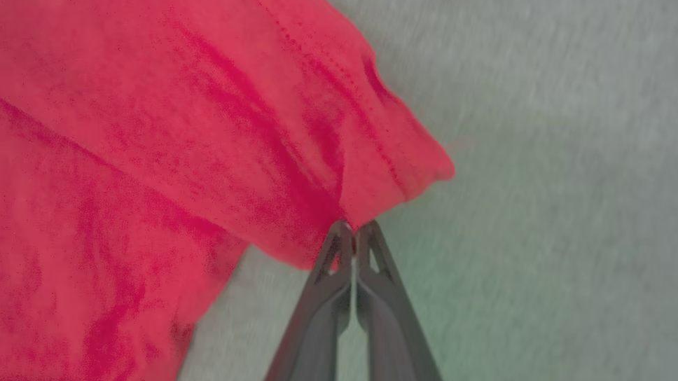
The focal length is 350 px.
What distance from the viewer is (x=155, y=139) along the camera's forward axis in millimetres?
124

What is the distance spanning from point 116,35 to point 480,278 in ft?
0.569

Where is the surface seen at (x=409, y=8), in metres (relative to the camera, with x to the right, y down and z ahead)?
(0.030, -0.078, 0.141)

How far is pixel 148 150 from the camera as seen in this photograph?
12.5 cm

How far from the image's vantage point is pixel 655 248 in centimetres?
15.4

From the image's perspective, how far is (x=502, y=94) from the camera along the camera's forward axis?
144 mm

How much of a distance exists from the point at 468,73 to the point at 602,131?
0.221 feet

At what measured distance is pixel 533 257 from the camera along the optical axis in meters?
0.151

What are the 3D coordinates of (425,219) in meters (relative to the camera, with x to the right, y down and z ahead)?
(0.037, 0.012, 0.147)

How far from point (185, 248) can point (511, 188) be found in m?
0.136

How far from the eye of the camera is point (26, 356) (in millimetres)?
132

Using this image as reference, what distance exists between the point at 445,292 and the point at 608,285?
77 mm

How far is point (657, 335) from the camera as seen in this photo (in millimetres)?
158

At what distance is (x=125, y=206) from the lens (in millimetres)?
130

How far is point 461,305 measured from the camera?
0.497ft

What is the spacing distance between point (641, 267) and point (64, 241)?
0.246m

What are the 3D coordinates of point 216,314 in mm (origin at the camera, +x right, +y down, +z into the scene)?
(-52, 53, 151)

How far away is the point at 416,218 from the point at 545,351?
0.282 ft
